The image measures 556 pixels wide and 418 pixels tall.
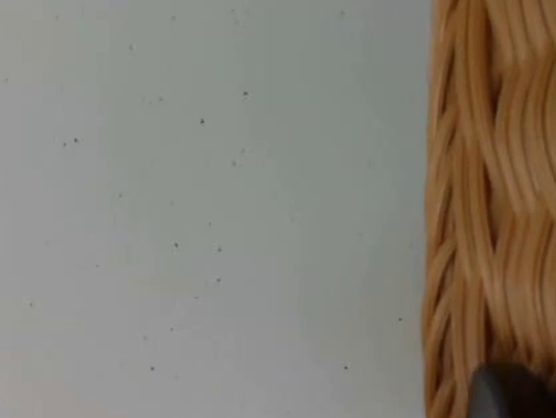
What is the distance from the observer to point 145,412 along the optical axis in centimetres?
20.4

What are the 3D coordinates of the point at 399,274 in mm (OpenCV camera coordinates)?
(35, 19, 233)

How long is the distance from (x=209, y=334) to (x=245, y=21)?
0.08 metres

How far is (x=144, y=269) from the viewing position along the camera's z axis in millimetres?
205

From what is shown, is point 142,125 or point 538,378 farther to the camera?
point 142,125

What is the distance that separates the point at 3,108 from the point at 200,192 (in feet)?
0.17

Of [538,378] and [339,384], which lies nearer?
[538,378]

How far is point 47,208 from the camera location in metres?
0.20

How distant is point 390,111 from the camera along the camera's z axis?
0.769 ft

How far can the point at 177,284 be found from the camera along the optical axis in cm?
20.8

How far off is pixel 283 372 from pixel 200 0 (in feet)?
0.33

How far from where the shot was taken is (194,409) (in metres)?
0.21

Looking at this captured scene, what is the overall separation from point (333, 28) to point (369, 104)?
0.078ft

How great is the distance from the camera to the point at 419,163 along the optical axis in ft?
0.78

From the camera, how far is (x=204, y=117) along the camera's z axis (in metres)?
0.21

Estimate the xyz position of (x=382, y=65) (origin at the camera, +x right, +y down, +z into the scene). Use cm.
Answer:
(3.0, -4.1, 23.4)

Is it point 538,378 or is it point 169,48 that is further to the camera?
point 169,48

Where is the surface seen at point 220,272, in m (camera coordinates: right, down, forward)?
(-0.015, 0.017, 0.213)

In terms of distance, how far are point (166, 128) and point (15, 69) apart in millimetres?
39

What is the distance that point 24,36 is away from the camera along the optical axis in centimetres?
19.6
